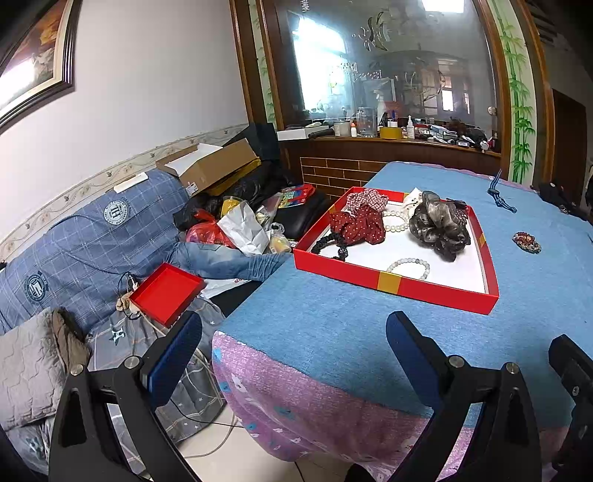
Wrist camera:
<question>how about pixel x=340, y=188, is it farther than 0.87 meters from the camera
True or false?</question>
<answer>True</answer>
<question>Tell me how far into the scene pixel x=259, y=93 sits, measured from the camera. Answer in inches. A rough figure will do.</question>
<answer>50 inches</answer>
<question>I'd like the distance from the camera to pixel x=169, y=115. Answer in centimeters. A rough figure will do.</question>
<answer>111 centimeters</answer>
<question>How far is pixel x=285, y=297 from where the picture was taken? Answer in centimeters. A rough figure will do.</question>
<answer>27 centimeters</answer>
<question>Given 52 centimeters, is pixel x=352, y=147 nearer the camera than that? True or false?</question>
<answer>False</answer>
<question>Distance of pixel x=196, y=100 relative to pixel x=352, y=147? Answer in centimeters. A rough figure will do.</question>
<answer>110 centimeters</answer>
